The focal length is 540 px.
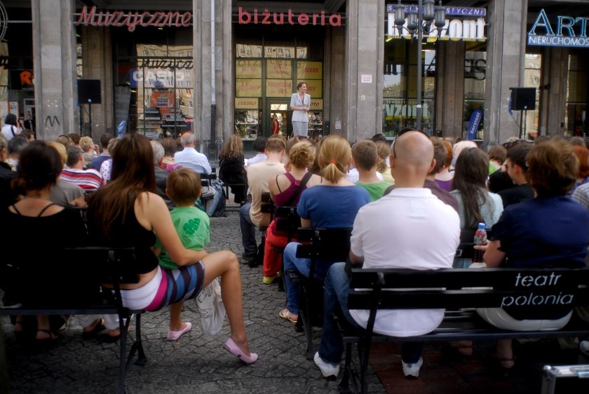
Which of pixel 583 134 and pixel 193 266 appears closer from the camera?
pixel 193 266

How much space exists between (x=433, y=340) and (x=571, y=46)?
2074cm

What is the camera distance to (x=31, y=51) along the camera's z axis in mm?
23095

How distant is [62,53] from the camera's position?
59.9 ft

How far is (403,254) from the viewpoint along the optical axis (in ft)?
10.4

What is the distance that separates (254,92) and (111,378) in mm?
20593

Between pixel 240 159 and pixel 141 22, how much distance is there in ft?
33.8

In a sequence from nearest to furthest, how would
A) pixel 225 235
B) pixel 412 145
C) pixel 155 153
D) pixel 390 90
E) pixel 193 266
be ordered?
1. pixel 412 145
2. pixel 193 266
3. pixel 155 153
4. pixel 225 235
5. pixel 390 90

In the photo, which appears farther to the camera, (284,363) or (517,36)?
(517,36)

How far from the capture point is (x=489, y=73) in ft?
65.7

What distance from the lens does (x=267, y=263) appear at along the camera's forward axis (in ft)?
20.3

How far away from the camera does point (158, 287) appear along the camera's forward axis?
147 inches

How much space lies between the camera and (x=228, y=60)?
18.3 m

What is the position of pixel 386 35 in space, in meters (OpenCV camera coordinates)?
(3.35, -5.92, 19.60)

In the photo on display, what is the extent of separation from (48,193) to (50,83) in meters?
16.1

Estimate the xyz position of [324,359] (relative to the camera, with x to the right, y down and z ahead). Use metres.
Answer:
(0.22, 1.19, 3.91)

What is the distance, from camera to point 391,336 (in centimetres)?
328

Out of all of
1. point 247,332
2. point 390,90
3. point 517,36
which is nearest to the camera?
point 247,332

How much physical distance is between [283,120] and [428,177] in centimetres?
1951

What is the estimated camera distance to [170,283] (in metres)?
3.78

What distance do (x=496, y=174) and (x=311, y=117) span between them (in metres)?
18.4

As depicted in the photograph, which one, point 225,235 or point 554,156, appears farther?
point 225,235

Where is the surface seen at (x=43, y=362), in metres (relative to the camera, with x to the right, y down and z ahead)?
(-1.97, 1.30, 4.21)
